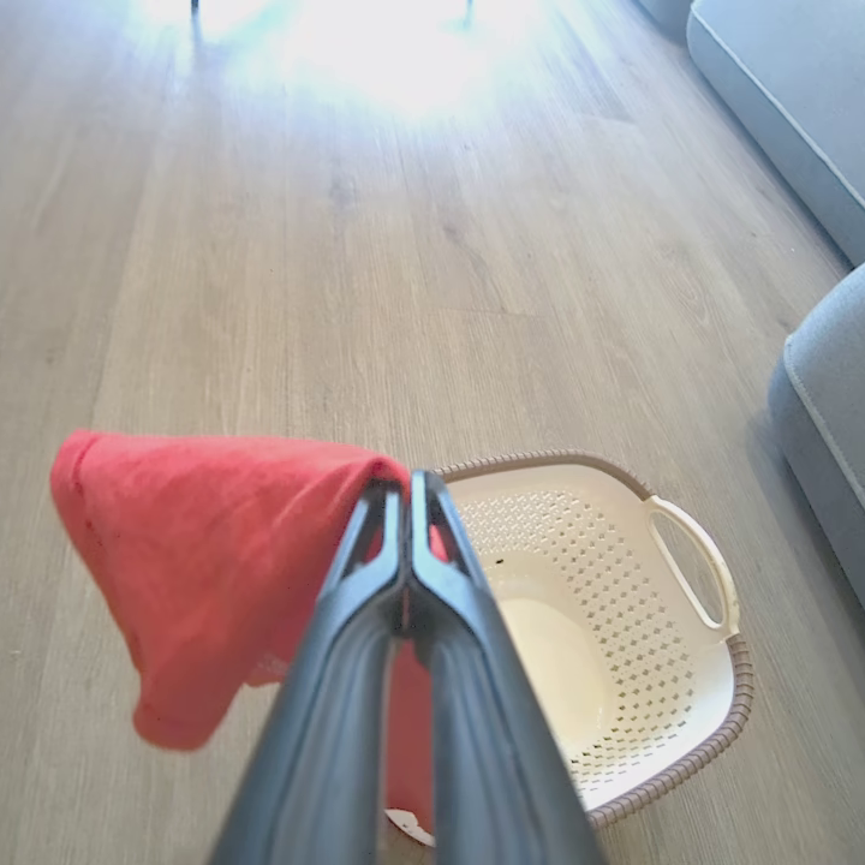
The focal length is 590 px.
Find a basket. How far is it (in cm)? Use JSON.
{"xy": [634, 662], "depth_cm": 49.6}
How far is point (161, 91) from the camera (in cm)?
90.6
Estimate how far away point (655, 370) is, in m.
0.797
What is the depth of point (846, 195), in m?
1.041
